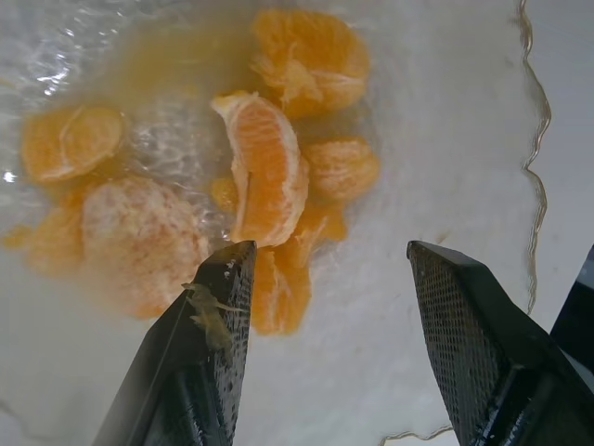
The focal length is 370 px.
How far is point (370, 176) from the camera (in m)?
0.132
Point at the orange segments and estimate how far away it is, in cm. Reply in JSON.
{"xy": [269, 172], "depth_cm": 12.3}
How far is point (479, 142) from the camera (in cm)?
16.1
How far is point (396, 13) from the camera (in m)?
0.136
